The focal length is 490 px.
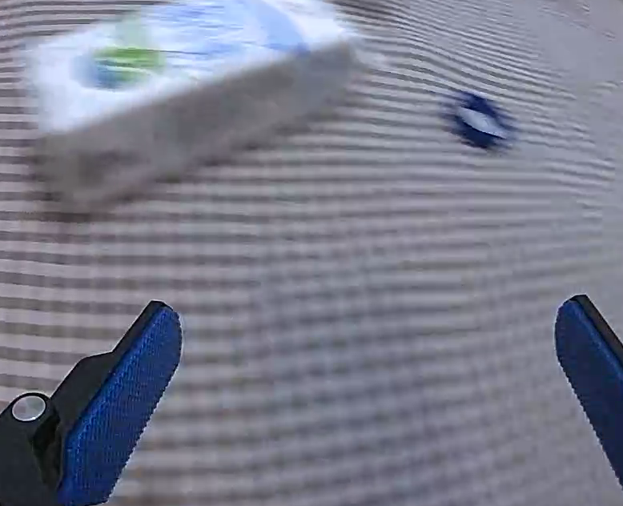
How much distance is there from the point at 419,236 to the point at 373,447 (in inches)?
5.36

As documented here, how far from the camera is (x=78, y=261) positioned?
0.796 feet

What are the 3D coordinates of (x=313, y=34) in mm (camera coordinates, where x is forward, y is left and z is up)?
(270, 1, 128)

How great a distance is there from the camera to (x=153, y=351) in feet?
0.344

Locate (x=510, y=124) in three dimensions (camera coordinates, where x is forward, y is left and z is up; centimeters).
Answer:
(39.5, -17.4, 11.0)

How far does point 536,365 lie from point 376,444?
115mm

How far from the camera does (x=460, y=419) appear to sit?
24.5 cm

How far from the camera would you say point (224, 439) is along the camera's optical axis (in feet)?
0.713

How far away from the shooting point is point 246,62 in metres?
0.246

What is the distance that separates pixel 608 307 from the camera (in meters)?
0.311

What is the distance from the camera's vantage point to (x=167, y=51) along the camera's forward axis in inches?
9.28

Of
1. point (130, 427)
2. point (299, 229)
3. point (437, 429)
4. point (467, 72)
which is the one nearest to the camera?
point (130, 427)

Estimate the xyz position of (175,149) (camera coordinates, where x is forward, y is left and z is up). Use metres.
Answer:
(0.268, 0.078, 0.056)

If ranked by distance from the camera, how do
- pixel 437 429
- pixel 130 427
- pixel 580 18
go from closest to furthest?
pixel 130 427
pixel 437 429
pixel 580 18

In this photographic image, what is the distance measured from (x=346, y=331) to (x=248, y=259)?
0.213 feet

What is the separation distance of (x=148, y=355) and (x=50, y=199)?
0.647 feet

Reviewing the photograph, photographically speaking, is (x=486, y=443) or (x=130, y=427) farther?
(x=486, y=443)

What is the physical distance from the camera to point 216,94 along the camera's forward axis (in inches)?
9.64

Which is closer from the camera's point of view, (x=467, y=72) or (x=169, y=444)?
(x=169, y=444)

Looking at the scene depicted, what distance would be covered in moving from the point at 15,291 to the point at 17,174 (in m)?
0.076

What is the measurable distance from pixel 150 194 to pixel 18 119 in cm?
11.1

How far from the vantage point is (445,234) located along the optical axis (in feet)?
1.017

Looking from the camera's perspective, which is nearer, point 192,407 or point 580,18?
point 192,407
